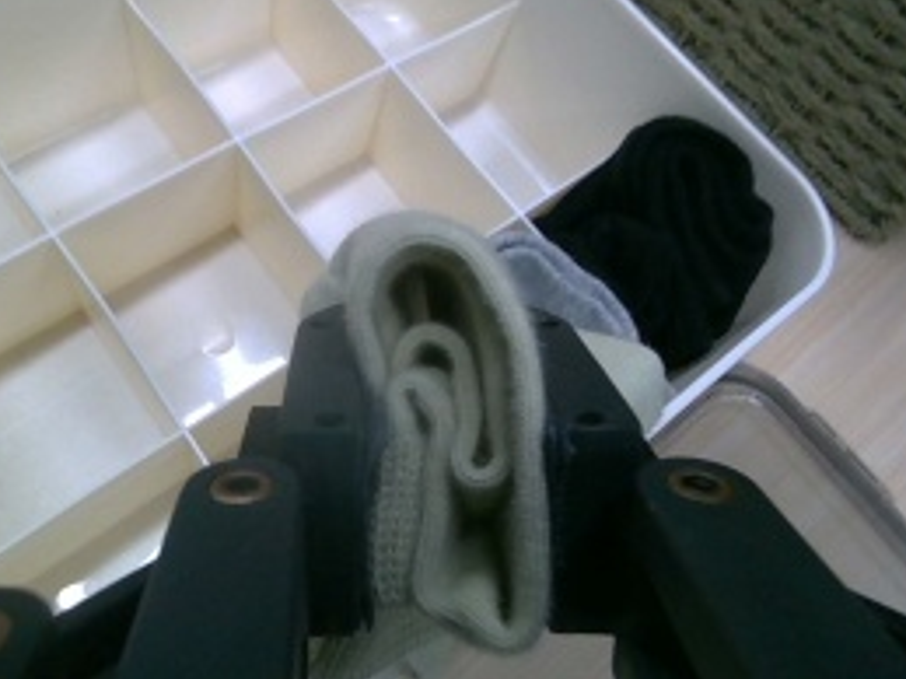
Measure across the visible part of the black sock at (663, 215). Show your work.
True span ≈ 5.4 cm
Edge pixels: (613, 159), (742, 302)
Span in the image = sqrt((742 - 613)^2 + (302 - 159)^2) = 193 px
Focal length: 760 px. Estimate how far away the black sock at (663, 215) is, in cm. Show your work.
Depth = focal length * true span / span in the image = 760 * 5.4 / 193 = 21.3 cm
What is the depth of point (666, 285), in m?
0.205
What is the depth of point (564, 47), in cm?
25.1
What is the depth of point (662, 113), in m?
0.233
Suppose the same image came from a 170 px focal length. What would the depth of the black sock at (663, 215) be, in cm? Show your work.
Depth = focal length * true span / span in the image = 170 * 5.4 / 193 = 4.8 cm
